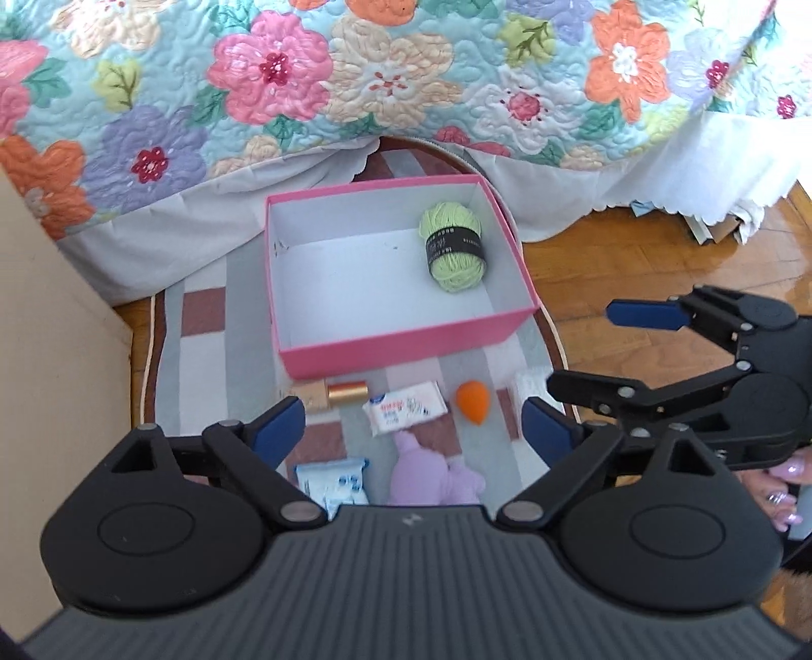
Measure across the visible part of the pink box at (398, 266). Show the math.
Real span ≈ 22.8 cm
Opposite edges: (386, 179), (412, 360)
Span in the image = √((412 - 386)² + (360 - 179)²) = 183 px
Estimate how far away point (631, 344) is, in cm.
54.4
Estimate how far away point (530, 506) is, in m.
0.061
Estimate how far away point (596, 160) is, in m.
0.447
